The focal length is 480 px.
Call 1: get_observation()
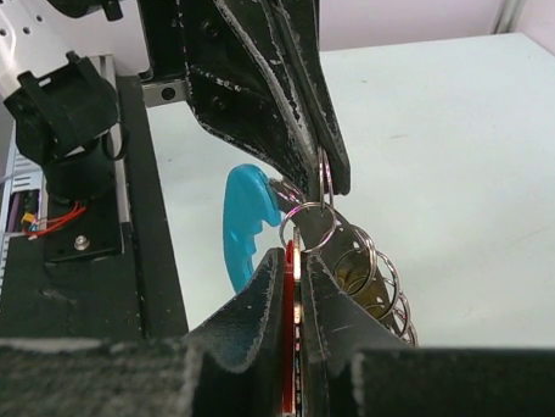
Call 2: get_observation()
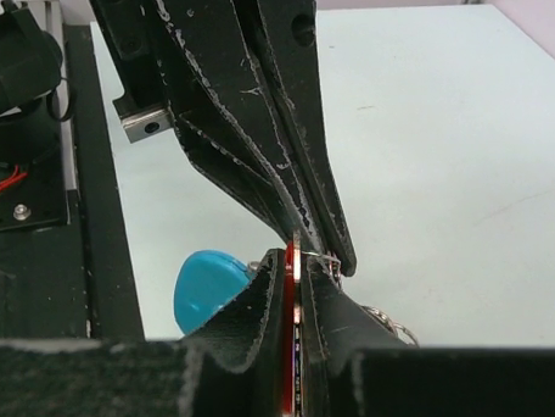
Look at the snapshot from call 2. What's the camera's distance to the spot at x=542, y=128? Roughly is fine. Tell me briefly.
It's about 628 millimeters away.
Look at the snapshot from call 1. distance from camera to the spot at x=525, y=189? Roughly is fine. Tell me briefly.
About 562 millimeters.
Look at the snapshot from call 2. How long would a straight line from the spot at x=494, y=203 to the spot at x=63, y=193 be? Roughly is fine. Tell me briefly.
Around 452 millimeters, point to point.
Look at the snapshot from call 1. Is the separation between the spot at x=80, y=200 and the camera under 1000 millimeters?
yes
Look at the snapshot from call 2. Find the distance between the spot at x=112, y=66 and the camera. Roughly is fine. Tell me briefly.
Its depth is about 606 millimeters.
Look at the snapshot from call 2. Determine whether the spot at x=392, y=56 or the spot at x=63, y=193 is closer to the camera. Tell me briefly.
It's the spot at x=63, y=193.
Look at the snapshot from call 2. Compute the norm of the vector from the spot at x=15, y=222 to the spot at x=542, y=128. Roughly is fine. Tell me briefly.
That's roughly 636 millimeters.
